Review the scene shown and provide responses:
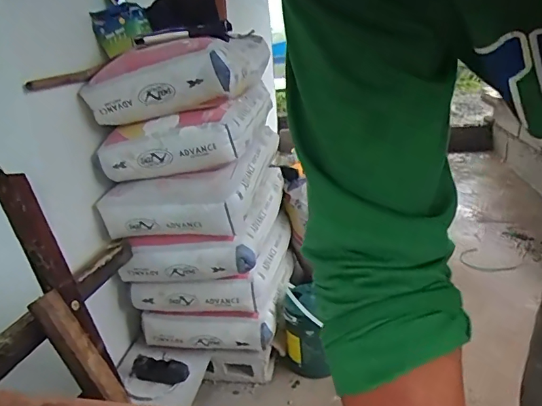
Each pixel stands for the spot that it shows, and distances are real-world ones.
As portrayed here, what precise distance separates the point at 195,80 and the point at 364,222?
0.79 meters

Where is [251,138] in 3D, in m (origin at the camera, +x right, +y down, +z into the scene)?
(-0.050, -0.168, 1.195)

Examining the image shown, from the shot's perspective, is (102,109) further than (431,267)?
Yes

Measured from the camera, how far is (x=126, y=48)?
105.2cm

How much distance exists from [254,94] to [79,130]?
505 mm

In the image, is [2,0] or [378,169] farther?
[2,0]

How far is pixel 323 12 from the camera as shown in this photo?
0.24 meters

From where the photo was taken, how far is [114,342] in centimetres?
131.0

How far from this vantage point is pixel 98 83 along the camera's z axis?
103.6cm

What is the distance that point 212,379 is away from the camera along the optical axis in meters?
1.32

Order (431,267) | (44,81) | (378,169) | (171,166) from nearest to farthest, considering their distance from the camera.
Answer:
(378,169)
(431,267)
(44,81)
(171,166)

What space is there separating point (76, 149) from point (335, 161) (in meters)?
0.92

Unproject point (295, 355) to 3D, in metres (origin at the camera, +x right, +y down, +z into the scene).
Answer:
(0.072, 0.449, 1.350)

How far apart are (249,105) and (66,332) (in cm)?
71.5

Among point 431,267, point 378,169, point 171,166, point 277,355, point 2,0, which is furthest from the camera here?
point 277,355

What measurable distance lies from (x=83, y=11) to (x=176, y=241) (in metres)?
0.56

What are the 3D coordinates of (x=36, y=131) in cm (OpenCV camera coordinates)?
(-45.0, -13.6, 88.1)

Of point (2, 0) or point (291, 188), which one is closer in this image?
point (2, 0)

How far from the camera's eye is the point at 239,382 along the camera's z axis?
134.4cm

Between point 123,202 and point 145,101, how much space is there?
10.46 inches

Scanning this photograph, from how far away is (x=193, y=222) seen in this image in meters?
1.10

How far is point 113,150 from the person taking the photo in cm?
108.4

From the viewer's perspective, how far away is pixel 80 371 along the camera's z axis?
0.92m
